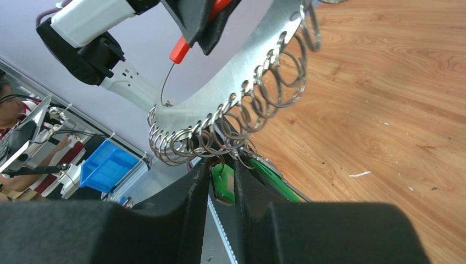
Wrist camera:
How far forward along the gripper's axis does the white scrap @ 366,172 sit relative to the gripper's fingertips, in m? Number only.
0.115
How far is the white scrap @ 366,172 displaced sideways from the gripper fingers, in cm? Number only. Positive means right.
+22.6
